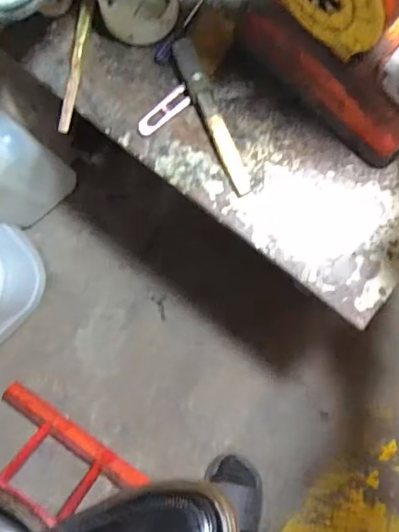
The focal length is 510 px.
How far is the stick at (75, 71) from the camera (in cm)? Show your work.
Edges: (89, 0), (64, 134)
Actual size ≈ 16.6 cm
Apparent size = √((89 − 64)² + (134 − 0)²) = 136 px
Distance = focal length × actual size ÷ apparent size = 510 × 16.6 ÷ 136 = 62.2 cm
